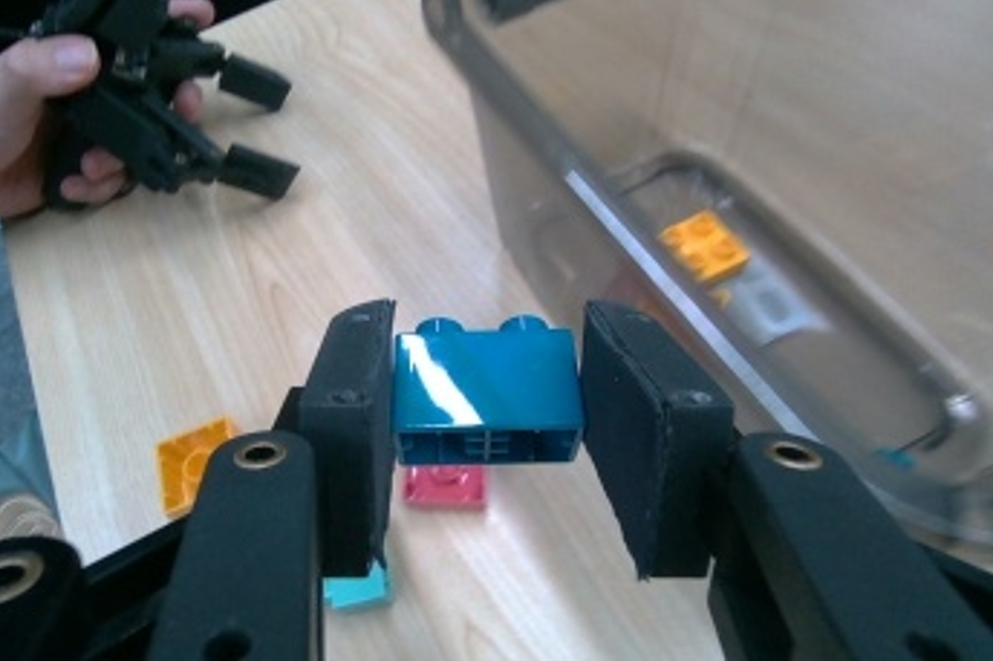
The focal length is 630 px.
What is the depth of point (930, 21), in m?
0.288
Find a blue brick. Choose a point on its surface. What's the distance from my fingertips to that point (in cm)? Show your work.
Where the fingertips would meet: at (486, 351), depth ~ 11.2 cm
Blue brick: at (486, 402), depth ~ 9.8 cm
Forward = object depth - fingertip depth = 9.8 - 11.2 = -1.4 cm
Right of the fingertips ~ -0.1 cm
Down from the fingertips ~ 0.7 cm
Straight-line distance = sqrt(forward**2 + right**2 + down**2) = sqrt((-1.4)**2 + (-0.1)**2 + 0.7**2) = 1.6 cm
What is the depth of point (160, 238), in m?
0.353
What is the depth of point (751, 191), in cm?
31.1
